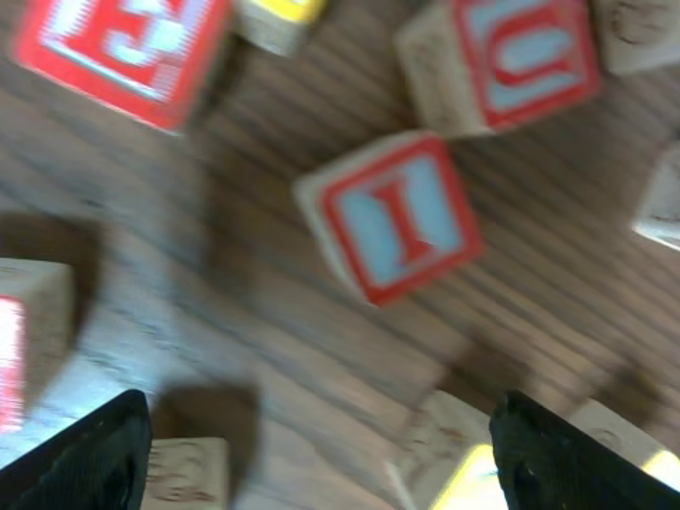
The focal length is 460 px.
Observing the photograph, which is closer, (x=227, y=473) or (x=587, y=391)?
(x=227, y=473)

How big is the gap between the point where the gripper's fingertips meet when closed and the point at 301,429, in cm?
4.9

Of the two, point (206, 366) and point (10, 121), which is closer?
point (10, 121)

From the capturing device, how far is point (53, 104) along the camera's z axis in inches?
4.28

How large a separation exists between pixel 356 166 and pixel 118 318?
7.6cm

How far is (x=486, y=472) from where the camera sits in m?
0.119

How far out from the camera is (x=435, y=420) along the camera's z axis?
0.138 m

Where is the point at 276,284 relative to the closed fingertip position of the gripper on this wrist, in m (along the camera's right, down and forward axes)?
(-0.012, -0.026, 0.034)

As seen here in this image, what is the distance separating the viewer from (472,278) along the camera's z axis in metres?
0.142

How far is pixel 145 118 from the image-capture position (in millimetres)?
87

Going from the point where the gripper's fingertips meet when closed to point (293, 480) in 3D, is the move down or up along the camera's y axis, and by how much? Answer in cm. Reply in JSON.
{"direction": "down", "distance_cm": 3.7}

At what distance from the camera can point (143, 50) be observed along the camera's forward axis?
84 mm

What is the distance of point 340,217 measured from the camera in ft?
0.324

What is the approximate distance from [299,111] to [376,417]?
9.4cm

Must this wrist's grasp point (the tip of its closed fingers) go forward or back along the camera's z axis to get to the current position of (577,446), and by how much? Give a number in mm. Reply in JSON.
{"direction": "back", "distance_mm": 24}

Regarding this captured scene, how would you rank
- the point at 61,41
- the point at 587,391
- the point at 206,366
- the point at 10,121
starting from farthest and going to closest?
1. the point at 587,391
2. the point at 206,366
3. the point at 10,121
4. the point at 61,41

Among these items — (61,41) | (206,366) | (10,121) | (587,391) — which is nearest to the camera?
(61,41)

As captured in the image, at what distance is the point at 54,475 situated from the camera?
2.52 inches

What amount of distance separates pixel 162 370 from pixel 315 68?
9.3cm

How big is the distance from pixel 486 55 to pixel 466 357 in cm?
9.0

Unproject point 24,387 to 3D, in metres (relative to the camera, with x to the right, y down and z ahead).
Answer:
(-0.067, 0.028, 0.093)

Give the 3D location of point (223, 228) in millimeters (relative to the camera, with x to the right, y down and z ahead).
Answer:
(-32, -7, 123)

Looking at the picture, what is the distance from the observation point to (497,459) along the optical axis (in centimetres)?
9.2

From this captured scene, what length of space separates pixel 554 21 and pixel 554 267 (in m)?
0.075

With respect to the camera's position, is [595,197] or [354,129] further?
[595,197]

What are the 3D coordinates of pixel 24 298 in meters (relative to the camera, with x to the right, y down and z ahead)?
(-0.064, 0.009, 0.090)

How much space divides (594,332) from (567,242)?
3.4 centimetres
